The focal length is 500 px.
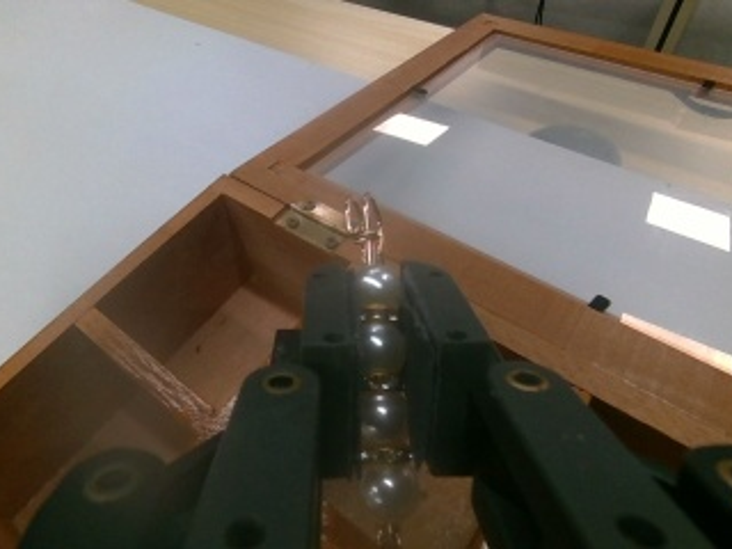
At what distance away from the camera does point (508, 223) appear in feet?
0.706

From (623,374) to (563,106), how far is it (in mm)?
179

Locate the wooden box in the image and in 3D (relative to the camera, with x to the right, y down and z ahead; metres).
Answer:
(191, 344), at (-0.068, 0.027, 0.188)

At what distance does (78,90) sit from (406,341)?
1.046ft

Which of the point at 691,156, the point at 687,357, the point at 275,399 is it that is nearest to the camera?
the point at 275,399

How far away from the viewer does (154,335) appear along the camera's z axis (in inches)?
6.72

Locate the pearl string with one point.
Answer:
(376, 378)

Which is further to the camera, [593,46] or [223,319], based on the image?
[593,46]

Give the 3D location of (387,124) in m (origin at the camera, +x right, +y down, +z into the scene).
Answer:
(0.009, -0.062, 0.207)

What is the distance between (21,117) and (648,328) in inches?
13.95

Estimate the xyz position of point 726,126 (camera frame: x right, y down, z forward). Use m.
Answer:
(0.158, -0.065, 0.230)

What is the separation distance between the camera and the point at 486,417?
69mm

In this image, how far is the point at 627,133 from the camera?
0.243 meters

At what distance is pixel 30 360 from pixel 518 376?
0.131 meters

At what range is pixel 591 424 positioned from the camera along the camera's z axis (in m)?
0.062

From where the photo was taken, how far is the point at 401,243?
0.497ft

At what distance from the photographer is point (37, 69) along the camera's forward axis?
1.071ft

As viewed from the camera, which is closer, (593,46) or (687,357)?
(687,357)

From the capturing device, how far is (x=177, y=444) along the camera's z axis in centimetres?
16.5
